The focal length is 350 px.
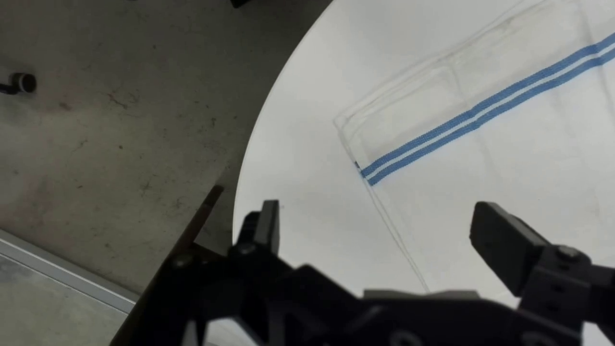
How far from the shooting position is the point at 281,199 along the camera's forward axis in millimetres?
446

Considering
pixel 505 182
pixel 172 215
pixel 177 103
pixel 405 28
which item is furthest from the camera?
pixel 172 215

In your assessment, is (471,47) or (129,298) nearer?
(471,47)

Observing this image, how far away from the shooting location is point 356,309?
0.084 m

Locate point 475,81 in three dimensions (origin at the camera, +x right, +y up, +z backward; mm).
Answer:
(184, 101, -388)

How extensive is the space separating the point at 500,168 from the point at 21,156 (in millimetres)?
1502

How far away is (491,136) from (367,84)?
0.156 metres

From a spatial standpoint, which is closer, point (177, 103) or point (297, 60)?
point (297, 60)

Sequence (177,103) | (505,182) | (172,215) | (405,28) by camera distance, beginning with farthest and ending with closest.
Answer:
(172,215), (177,103), (505,182), (405,28)

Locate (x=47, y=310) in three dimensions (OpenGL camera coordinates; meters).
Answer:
(-1.082, -0.568, -1.467)

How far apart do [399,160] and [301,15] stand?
31.24 inches

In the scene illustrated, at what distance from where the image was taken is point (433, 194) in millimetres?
433

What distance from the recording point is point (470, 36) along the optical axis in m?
0.375

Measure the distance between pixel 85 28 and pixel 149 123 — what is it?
33.6cm

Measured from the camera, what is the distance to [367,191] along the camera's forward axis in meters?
0.436

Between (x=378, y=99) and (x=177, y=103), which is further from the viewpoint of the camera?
(x=177, y=103)

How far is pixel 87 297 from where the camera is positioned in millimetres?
1432

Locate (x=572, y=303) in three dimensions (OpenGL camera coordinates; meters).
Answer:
(0.065, -0.032, -0.087)

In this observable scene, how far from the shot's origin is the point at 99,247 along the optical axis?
1.380 metres

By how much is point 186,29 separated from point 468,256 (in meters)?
1.020

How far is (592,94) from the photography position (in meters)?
0.388

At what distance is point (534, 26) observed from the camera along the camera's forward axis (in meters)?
0.369

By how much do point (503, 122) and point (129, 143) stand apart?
3.856ft
